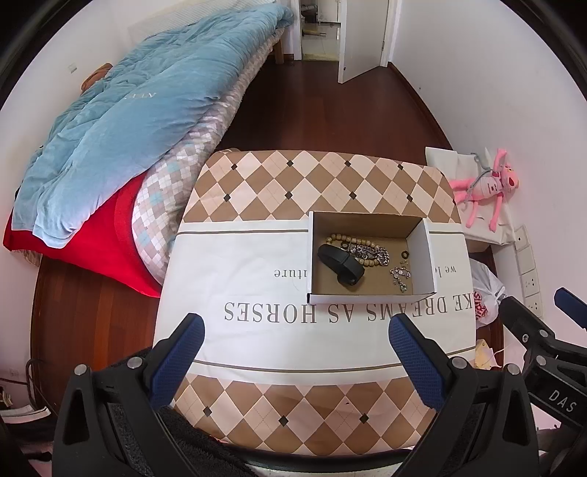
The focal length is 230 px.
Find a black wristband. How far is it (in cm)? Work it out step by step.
Location: (339, 264)
Opposite edges: (322, 244), (358, 281)
Size in pixels = sqrt((358 - 322)^2 + (281 - 244)^2) = 52 px
Actual size ≈ 7.7 cm
Depth = focal length * actual size / size in pixels = 230 * 7.7 / 52 = 34.1 cm
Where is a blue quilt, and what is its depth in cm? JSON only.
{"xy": [139, 110], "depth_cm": 34.5}
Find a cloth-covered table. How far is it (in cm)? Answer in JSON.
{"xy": [257, 264], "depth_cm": 36.5}
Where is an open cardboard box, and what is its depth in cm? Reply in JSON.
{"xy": [427, 257], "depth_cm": 28.9}
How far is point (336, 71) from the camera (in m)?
1.506
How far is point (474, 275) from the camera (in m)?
0.644
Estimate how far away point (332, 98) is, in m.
1.291
